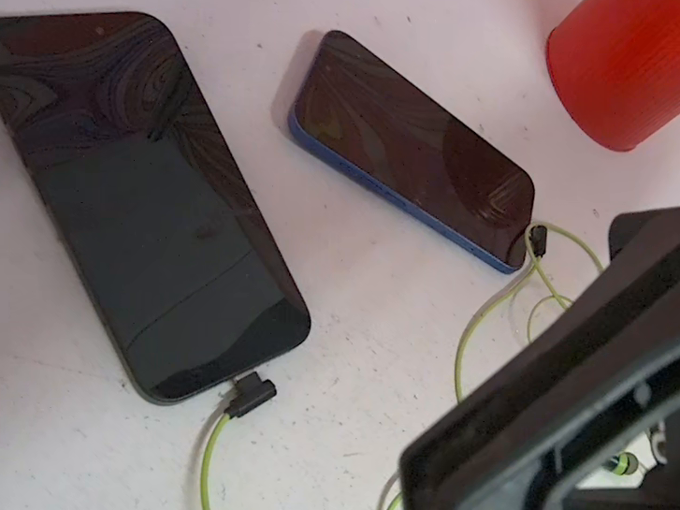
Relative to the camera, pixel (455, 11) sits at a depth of 0.418 m.
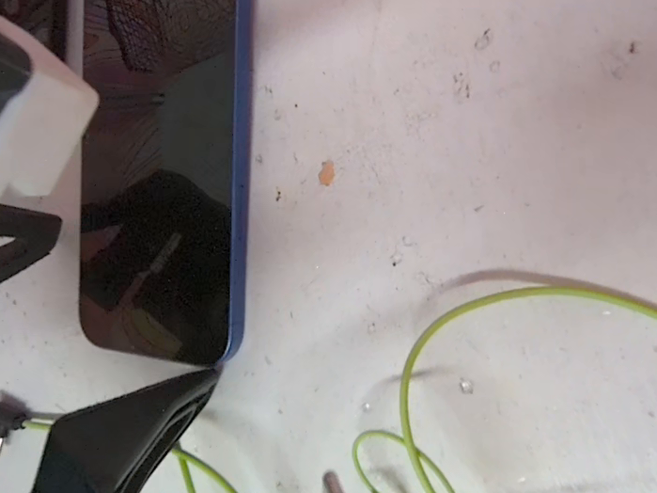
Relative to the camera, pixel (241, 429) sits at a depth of 0.232 m.
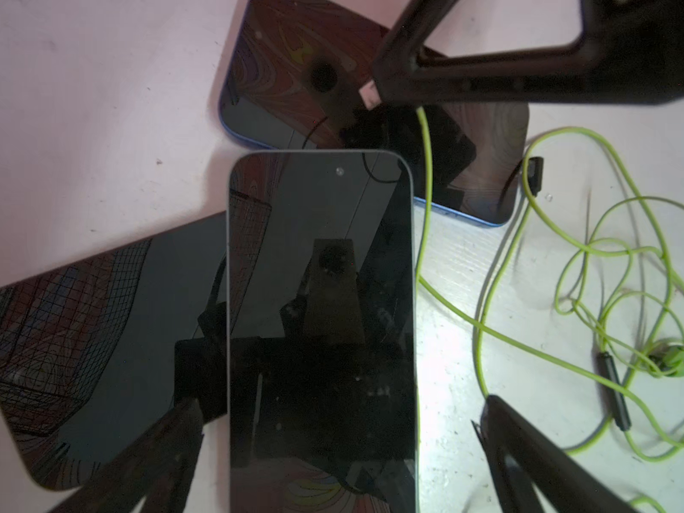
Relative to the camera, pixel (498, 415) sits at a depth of 0.088 m.
